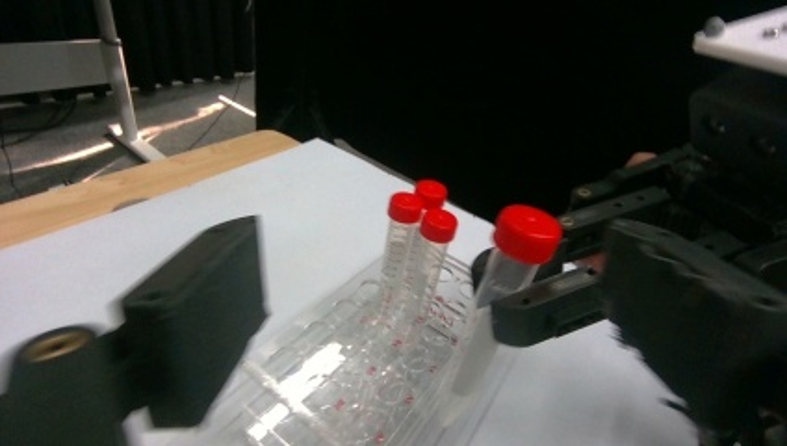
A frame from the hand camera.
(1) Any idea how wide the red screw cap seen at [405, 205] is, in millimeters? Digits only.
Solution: 18
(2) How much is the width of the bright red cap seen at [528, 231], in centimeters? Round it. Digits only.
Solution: 2
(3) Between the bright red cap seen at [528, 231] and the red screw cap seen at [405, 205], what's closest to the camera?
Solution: bright red cap
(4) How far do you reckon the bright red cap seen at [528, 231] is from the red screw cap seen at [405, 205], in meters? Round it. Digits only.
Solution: 0.11
